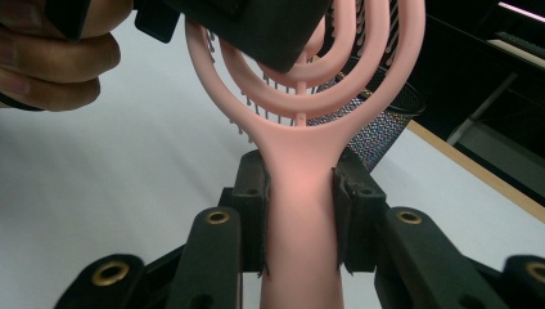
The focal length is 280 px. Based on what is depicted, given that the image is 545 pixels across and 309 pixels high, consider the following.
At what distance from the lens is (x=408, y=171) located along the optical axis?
1.078 feet

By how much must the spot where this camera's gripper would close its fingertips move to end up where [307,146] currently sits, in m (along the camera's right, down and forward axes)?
(0.002, -0.009, -0.028)

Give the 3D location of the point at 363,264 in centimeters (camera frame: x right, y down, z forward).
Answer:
(2.4, 2.9, 7.4)

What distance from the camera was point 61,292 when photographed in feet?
0.469

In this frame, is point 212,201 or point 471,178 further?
point 471,178

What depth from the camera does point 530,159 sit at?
136.4 cm

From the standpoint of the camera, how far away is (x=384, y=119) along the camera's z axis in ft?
0.690

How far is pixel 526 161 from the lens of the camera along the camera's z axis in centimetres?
137.0

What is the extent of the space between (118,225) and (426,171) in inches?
12.95

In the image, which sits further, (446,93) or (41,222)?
(446,93)

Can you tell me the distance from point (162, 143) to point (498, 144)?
1731mm

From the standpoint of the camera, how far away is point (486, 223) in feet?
0.978

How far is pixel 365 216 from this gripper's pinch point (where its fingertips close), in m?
0.047

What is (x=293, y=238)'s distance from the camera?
77 mm

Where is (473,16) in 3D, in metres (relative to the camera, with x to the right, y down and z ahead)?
(0.922, -0.631, 1.268)

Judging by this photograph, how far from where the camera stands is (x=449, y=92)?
58.60 inches

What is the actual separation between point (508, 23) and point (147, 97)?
160.2cm

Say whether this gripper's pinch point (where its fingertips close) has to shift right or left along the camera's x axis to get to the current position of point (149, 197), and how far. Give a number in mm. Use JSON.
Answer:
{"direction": "left", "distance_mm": 96}

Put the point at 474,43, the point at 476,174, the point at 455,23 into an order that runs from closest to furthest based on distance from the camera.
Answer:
the point at 476,174, the point at 474,43, the point at 455,23

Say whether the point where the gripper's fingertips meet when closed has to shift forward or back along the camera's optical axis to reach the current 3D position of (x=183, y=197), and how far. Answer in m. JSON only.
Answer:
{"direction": "forward", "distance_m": 0.095}

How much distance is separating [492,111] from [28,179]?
1784 mm

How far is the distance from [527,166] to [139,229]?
1.802 metres

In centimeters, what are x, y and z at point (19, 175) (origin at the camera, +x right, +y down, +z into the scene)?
(-16.5, 1.4, 18.2)

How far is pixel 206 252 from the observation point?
0.180ft

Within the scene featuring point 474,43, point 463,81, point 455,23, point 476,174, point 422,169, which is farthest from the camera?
point 463,81

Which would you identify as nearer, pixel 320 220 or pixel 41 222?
pixel 320 220

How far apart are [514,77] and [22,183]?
67.98 inches
